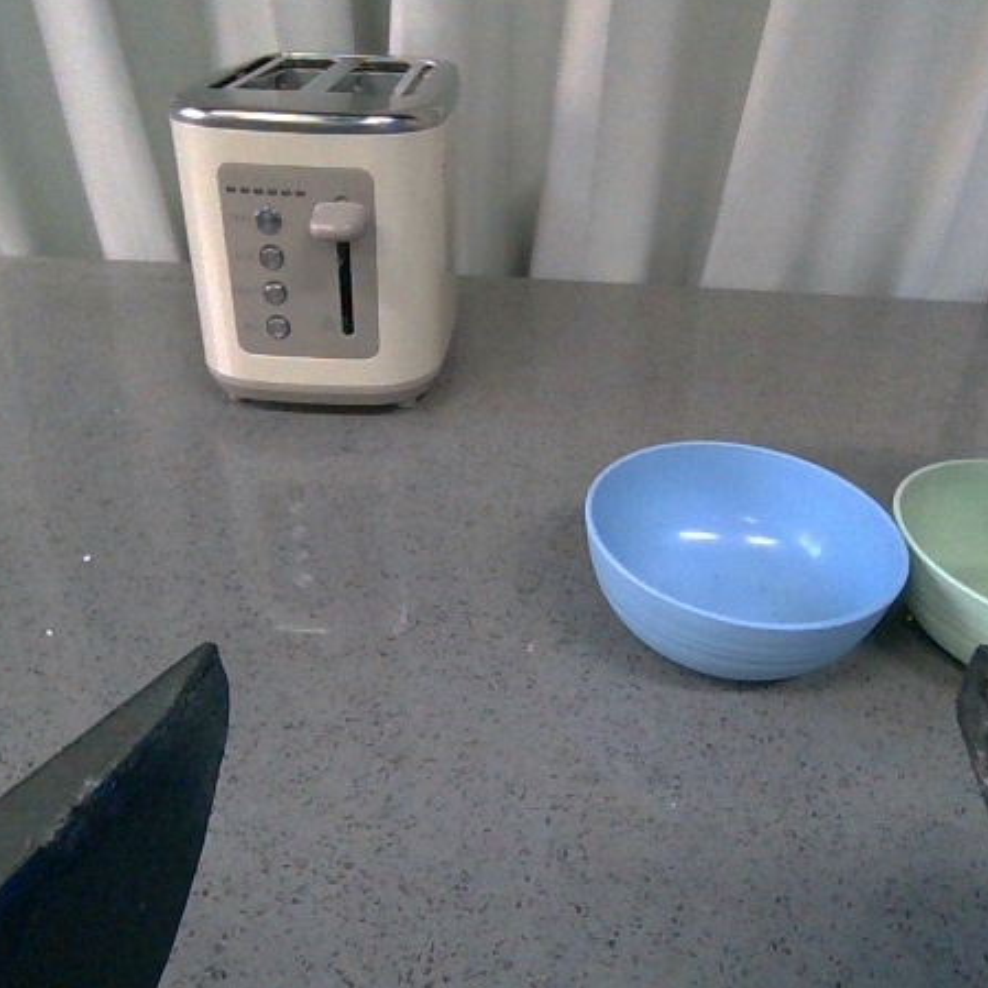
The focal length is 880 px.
Is the blue bowl near [747, 562] slimmer than 6 cm? No.
what sideways direction should the blue bowl near [747, 562] move in to be centred in the image horizontally? left
